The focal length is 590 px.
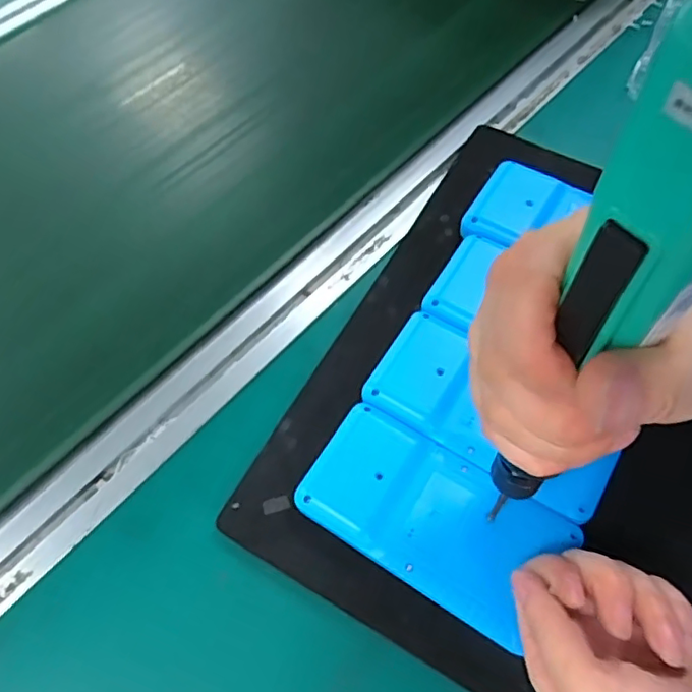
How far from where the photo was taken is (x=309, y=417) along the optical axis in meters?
0.345

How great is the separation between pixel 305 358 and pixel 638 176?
0.901ft

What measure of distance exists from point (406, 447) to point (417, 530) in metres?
0.044

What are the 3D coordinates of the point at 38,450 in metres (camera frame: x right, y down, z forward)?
(-0.189, 0.064, 0.361)

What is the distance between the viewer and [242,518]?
32.0 cm

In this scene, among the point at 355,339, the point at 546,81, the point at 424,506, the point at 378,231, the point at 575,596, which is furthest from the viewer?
the point at 546,81

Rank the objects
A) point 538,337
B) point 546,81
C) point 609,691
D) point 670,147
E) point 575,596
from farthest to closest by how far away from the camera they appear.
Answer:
point 546,81, point 575,596, point 609,691, point 538,337, point 670,147

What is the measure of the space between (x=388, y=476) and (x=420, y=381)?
58 millimetres

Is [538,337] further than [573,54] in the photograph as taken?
No

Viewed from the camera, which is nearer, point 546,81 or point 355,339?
point 355,339

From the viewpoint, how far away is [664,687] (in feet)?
0.717

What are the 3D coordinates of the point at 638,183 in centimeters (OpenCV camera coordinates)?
(5.6, -3.1, 11.3)

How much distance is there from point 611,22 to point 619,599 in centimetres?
51.0

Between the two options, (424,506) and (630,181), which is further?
(424,506)

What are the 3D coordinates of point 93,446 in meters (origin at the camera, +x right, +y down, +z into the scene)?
(-0.156, 0.062, 0.363)

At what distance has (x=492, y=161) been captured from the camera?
44.6 cm

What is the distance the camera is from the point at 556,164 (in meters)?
0.449

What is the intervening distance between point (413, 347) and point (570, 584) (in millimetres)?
149

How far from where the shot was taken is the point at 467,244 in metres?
0.380

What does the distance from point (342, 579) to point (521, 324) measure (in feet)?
0.668

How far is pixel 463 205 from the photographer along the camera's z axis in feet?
1.378

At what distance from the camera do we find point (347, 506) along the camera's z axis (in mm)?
304

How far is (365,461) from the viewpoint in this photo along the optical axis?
0.315 metres
